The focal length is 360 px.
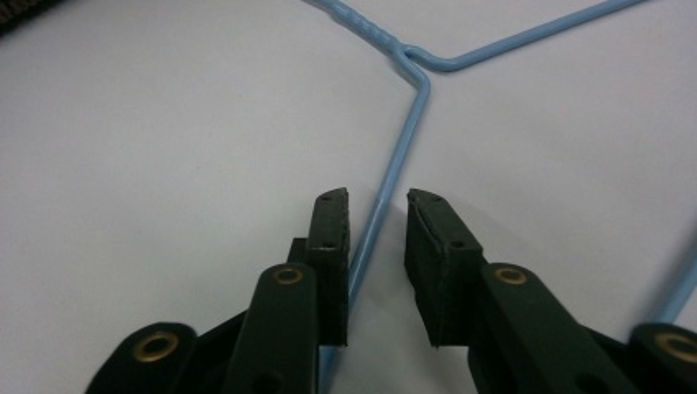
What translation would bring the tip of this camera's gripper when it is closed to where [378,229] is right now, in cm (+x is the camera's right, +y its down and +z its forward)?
(0.1, 0.4, 0.0)

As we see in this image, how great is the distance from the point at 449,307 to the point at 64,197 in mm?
128

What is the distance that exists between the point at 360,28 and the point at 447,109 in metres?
0.049

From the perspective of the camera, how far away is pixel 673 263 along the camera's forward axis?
0.350ft

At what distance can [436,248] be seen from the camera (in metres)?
0.072

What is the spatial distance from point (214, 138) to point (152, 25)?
0.064 metres

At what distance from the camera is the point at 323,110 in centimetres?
13.0

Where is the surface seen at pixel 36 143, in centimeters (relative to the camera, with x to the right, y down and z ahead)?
(-11.2, -1.9, 12.8)

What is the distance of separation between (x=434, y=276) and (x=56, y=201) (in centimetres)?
12.6

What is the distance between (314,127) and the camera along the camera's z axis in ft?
0.417

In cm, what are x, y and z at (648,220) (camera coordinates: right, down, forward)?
(9.5, 0.8, 11.2)

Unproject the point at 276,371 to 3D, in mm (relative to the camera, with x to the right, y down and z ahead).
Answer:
(-9, 23, 48)

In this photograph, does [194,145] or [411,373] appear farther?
[194,145]

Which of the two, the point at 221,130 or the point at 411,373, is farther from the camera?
the point at 221,130

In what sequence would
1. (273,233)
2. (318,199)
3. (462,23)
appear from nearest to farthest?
(318,199), (273,233), (462,23)

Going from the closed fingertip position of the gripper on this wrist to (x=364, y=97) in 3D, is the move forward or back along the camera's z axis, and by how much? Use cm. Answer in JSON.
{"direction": "forward", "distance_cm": 1.9}

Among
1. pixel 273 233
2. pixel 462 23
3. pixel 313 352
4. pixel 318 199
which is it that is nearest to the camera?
pixel 313 352

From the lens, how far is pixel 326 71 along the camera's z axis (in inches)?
5.35

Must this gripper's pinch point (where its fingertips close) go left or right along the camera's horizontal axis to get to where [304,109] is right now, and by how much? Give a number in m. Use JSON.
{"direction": "left", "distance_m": 0.024}

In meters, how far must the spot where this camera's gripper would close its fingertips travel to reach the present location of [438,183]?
0.024

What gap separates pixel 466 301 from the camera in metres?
0.070

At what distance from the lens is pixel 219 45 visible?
142mm

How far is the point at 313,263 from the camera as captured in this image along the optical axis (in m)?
0.071

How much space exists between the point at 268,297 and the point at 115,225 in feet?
0.272

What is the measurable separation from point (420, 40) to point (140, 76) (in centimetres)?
11.0

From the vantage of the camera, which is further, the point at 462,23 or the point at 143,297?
the point at 462,23

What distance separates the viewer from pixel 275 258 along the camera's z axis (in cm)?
11.1
